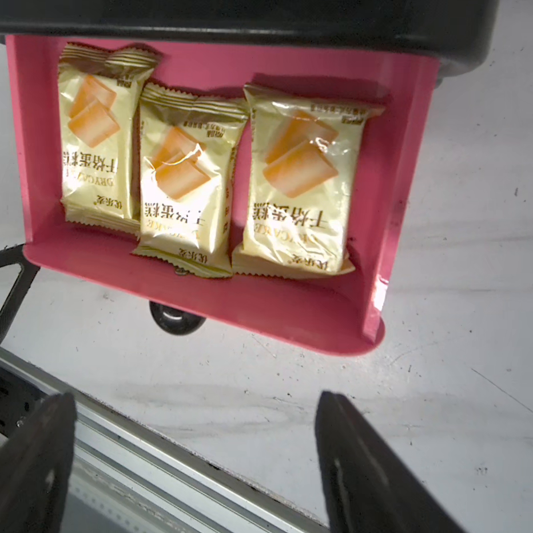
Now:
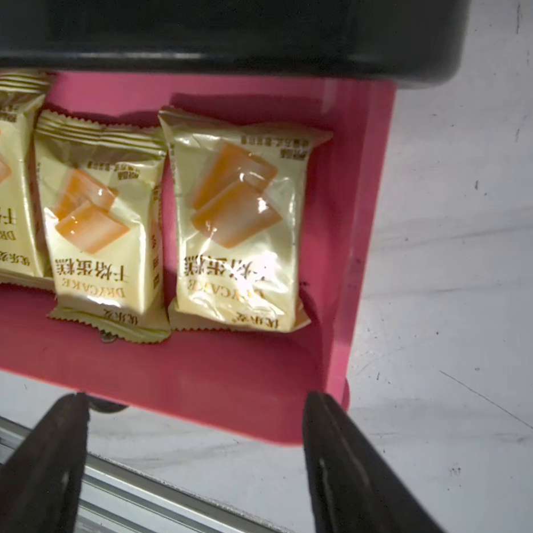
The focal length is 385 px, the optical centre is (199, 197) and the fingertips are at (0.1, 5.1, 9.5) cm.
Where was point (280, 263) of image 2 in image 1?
[333, 213]
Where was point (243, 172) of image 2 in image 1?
[310, 134]
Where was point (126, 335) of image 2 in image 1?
[196, 272]
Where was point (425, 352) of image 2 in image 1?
[457, 348]
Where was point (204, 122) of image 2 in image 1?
[280, 94]
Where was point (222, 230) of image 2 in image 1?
[287, 182]
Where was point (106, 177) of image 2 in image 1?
[198, 133]
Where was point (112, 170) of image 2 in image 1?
[203, 128]
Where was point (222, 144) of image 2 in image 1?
[294, 110]
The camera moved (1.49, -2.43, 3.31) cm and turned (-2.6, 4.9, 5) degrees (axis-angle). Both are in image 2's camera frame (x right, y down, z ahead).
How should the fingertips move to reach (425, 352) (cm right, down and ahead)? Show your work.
Same point in image 1: (457, 348)
Lens distortion: small
Corrected for the turn = (457, 348) rotated by (2.6, -4.9, -5) degrees = (419, 301)
Shift in y = 301 - 352 = -51 px
Pixels from centre = 301 - 197 = 104 px
Depth = (focal length * move down - pixels from centre * move ahead) / shift = (385 * (-2.43) - 104 * 3.31) / (-51) = (-935.55 - 344.24) / (-51) = -1279.79 / (-51) = 25.1 cm
Right of the camera: about 14.8 cm
Down from the camera: about 9.5 cm
Offset = (right, down, depth) - fingertips = (14.8, 9.5, 25.1) - (0.1, 5.1, 9.5) = (14.7, 4.4, 15.6) cm
Is that point where the fingertips would close? no
